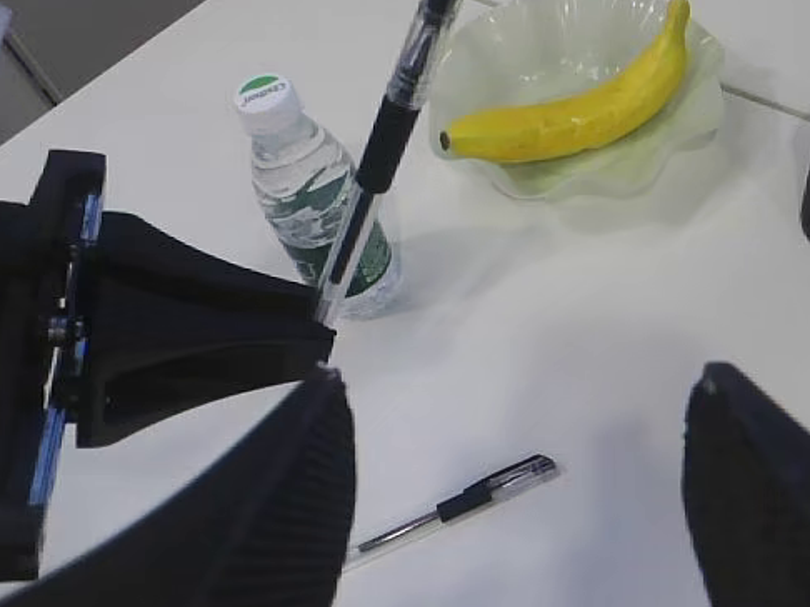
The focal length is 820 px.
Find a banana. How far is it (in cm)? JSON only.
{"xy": [569, 105], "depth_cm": 59.9}
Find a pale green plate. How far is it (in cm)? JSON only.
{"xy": [552, 15], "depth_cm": 65.9}
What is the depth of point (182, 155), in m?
0.683
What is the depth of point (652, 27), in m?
0.631
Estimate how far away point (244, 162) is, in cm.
66.7
